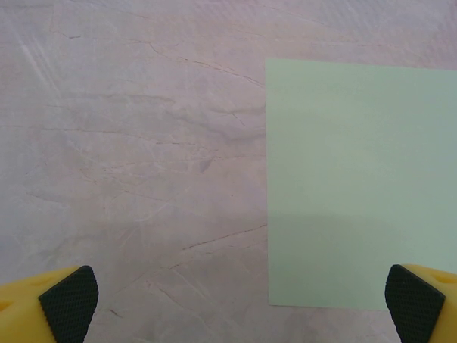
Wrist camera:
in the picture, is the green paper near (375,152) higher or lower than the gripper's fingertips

higher

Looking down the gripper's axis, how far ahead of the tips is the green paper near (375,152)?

~0.107 m

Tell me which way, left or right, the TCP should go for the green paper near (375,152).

right

